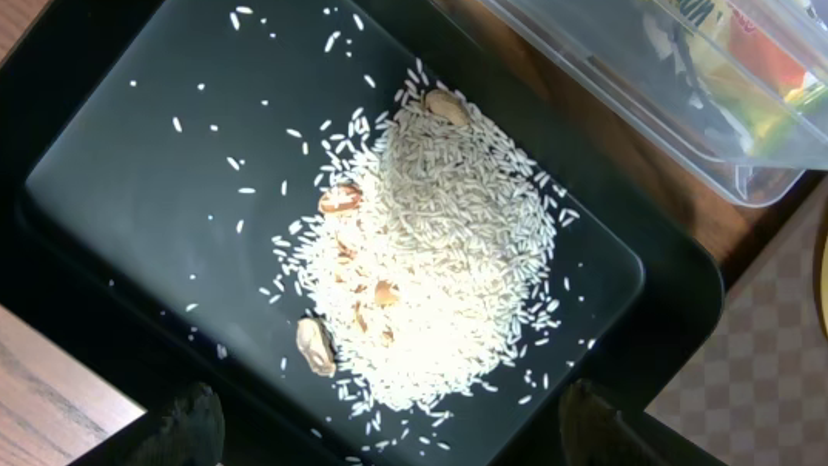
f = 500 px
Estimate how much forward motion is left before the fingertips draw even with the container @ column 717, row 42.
About 11.0 centimetres.
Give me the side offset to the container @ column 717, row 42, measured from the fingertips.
Right 11.3 centimetres.
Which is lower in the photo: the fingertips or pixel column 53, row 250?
The fingertips.
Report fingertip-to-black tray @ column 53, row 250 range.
About 19.3 centimetres.
